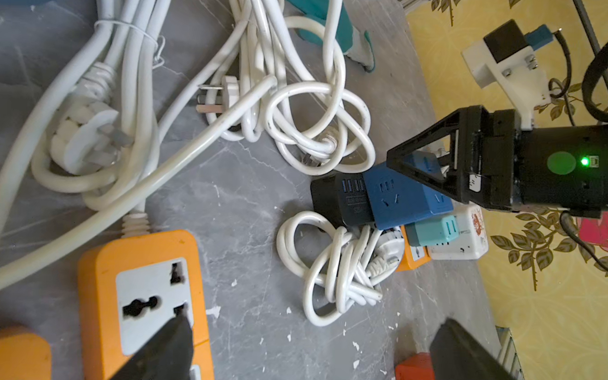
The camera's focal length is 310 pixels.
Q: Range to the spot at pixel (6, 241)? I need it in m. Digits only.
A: 0.142
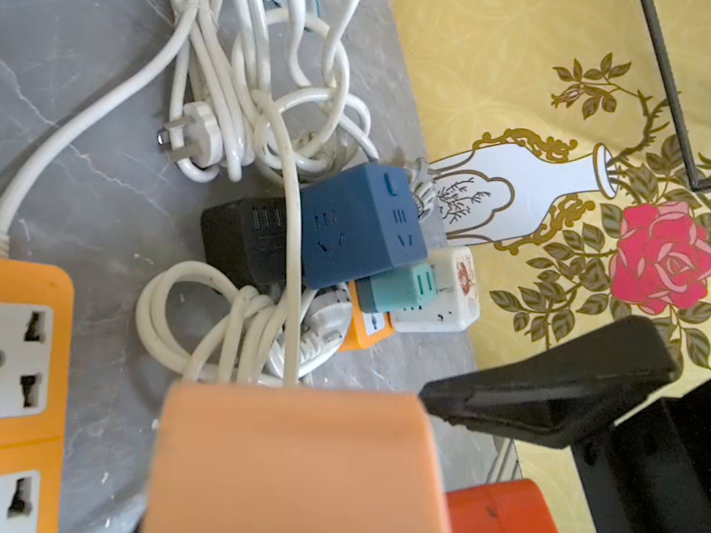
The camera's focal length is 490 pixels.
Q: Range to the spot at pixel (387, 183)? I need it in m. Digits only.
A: 0.300
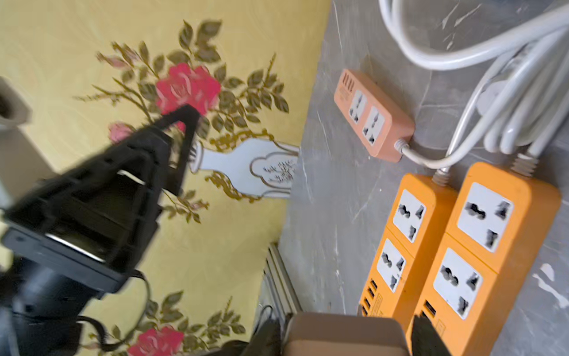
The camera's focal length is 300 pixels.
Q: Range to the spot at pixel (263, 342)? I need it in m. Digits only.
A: 0.086
